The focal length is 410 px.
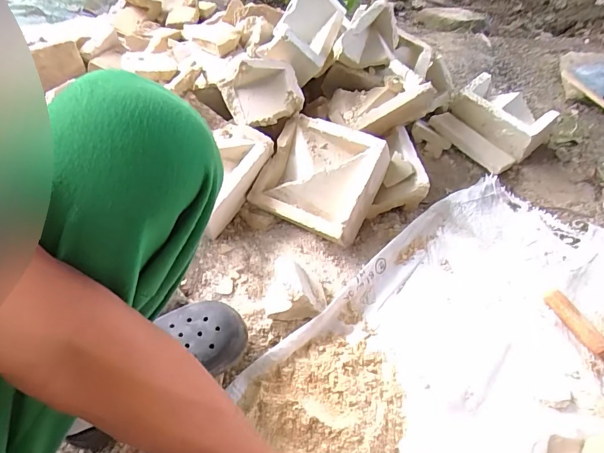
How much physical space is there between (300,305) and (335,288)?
0.10 meters

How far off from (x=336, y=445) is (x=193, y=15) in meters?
1.08

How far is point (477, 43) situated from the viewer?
1218 millimetres

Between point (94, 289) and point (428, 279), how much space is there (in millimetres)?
618

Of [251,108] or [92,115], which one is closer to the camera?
[92,115]

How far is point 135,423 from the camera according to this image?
0.27m

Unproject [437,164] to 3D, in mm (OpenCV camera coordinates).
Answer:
(305, -140, 930)

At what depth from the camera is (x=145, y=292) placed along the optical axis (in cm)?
30.5

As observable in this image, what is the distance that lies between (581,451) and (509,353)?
0.15m

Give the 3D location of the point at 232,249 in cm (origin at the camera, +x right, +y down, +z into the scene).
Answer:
(-12.6, 4.2, 74.7)

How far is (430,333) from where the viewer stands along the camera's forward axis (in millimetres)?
685

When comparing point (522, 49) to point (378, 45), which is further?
point (522, 49)

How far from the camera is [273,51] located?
30.08 inches

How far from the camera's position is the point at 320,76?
0.86 metres

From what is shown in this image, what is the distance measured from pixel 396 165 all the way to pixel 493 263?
0.26m

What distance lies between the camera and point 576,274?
0.76 m

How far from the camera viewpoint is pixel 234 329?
0.57 m

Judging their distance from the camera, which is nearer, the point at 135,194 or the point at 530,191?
the point at 135,194

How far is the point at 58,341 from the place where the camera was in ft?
0.77

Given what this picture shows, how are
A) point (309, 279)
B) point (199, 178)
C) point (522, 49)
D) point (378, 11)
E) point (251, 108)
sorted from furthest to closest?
point (522, 49), point (378, 11), point (251, 108), point (309, 279), point (199, 178)

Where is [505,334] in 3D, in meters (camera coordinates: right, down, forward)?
(0.340, 0.181, 0.687)

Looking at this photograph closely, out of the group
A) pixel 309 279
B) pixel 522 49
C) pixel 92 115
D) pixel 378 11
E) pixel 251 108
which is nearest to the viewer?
pixel 92 115

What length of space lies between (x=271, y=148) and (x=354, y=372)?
1.352 ft
